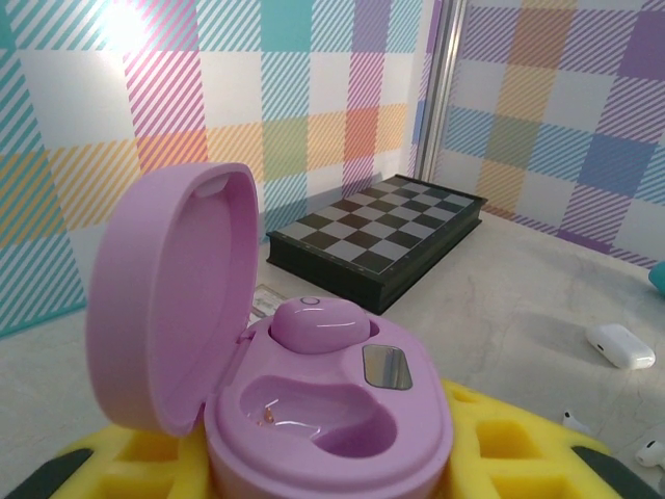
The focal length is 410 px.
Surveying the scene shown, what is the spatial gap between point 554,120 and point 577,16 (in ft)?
0.521

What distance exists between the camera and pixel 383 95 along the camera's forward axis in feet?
2.413

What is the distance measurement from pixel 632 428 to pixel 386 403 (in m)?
0.401

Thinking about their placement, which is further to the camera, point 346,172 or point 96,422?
point 346,172

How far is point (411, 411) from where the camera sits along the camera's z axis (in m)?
0.064

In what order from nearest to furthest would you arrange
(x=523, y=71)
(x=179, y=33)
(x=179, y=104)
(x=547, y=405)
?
(x=547, y=405) < (x=179, y=33) < (x=179, y=104) < (x=523, y=71)

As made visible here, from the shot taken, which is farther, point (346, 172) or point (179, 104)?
point (346, 172)

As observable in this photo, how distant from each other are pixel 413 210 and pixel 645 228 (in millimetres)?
389

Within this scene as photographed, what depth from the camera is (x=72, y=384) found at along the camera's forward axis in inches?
13.92

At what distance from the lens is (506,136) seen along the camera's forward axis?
774mm

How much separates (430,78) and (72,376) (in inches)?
30.50

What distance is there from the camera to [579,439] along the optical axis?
0.063 metres

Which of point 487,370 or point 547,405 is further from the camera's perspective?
point 487,370

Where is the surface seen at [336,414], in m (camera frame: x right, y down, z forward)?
(0.002, 0.027, 0.068)

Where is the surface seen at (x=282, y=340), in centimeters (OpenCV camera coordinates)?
(-0.9, 1.8, 8.3)

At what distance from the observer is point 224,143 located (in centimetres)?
53.5

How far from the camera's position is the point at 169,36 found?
17.20 inches

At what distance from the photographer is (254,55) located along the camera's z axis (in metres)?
0.518

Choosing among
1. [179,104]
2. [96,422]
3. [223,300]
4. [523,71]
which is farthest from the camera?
[523,71]

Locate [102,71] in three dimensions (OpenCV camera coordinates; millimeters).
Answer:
(-224, -179, 403)

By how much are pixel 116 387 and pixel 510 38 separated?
0.852 meters

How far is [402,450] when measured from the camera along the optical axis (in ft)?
0.182

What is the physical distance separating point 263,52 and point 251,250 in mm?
502
